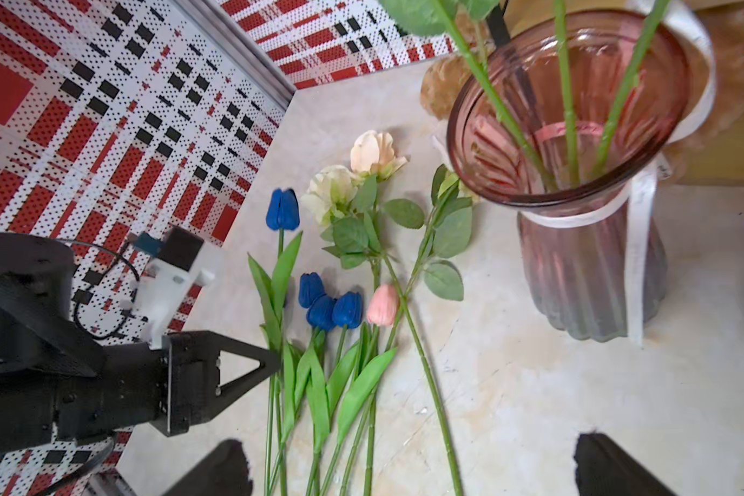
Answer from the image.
Q1. What's the range from the camera to the ribbed vase at (588, 220)?
A1. ~0.181 metres

Q2. To point the jaws dead-on at the ribbed vase at (588, 220), how much should they move horizontally and vertically in the gripper's frame?
A2. Right 0.088 metres; up 0.023 metres

